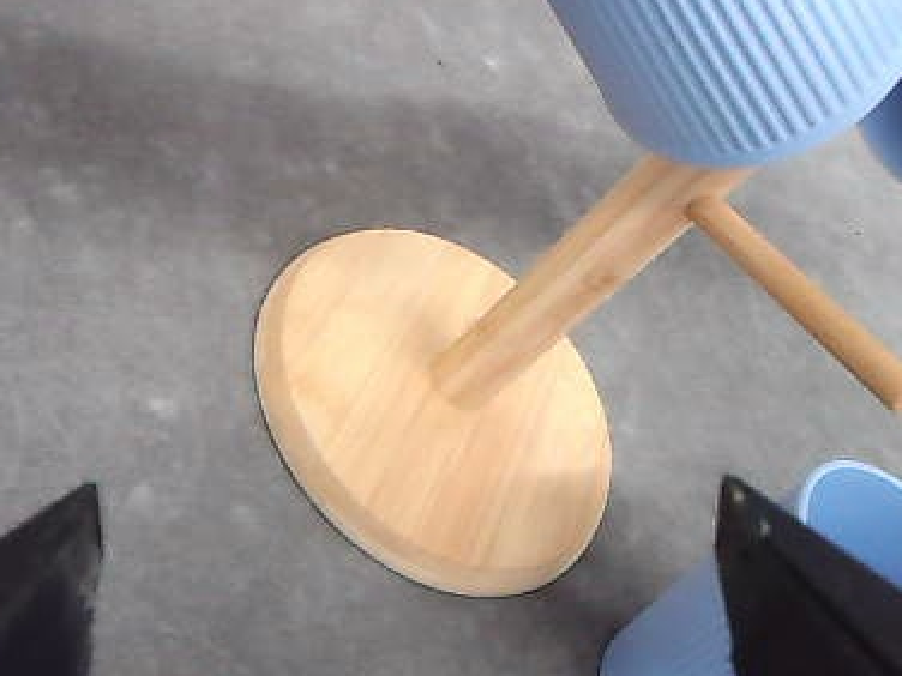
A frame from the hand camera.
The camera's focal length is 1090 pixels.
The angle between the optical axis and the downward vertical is 48 degrees.
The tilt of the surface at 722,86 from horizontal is 71 degrees.
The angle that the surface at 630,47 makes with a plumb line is 35 degrees.
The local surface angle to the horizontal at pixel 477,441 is 2 degrees.
